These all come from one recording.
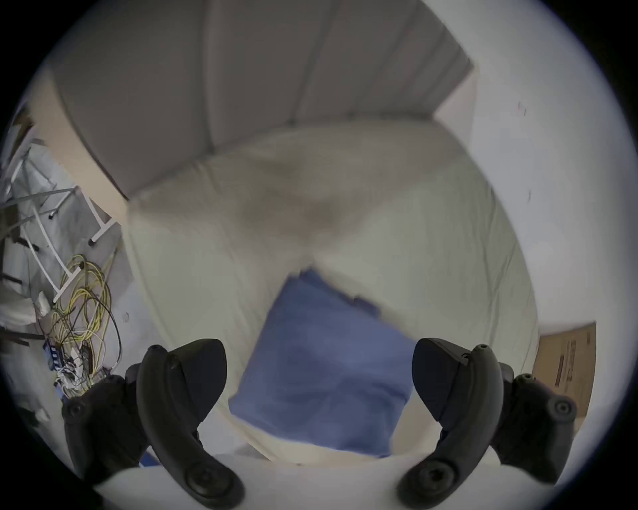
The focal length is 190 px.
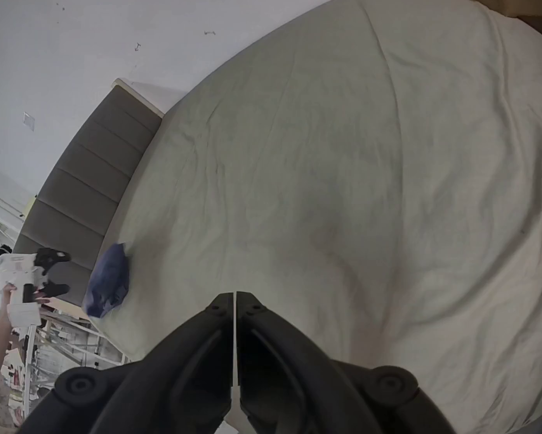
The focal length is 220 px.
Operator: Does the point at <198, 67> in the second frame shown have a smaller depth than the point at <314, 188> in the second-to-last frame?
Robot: no
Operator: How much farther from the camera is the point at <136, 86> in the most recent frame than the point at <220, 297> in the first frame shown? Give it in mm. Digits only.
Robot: 761
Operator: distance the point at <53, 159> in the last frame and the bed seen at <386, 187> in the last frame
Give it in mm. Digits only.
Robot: 2777
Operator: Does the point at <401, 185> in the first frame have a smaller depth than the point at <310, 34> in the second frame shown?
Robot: yes
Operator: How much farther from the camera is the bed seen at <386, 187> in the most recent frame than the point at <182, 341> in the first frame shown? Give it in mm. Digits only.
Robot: 54
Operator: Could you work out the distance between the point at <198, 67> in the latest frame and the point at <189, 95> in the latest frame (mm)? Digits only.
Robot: 156
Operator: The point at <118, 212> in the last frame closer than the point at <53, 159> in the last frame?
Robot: yes
